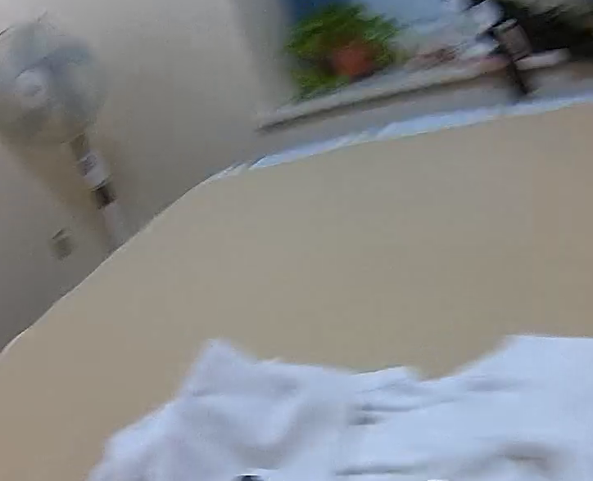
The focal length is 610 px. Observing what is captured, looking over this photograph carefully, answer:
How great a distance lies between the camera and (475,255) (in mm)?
633

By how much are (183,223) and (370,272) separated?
1.889 ft

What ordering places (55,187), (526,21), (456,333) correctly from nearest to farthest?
(456,333) < (526,21) < (55,187)

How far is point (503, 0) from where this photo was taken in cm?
173.1

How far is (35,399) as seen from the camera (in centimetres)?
64.5

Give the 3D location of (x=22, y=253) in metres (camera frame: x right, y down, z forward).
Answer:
(-0.900, 0.011, 1.877)

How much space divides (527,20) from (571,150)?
99.0 centimetres

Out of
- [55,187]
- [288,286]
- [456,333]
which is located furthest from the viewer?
[55,187]

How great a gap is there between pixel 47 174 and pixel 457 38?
55.78 inches

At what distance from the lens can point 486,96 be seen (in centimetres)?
171.3

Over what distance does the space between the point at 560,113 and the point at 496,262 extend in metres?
0.687

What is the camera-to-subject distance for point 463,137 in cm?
112.0

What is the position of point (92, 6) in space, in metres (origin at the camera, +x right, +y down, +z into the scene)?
(-0.708, -0.833, 1.943)

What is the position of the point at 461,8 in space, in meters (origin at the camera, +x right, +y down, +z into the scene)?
(0.493, -0.746, 1.780)

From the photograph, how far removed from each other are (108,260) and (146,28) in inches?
44.51

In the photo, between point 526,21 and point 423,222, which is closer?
point 423,222

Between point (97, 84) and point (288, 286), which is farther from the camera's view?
point (97, 84)

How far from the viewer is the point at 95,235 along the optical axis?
212.0cm

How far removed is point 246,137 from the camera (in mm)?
1989

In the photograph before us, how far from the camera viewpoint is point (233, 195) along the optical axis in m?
1.235

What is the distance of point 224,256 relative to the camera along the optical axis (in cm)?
88.3

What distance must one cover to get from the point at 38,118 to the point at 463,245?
5.002 feet
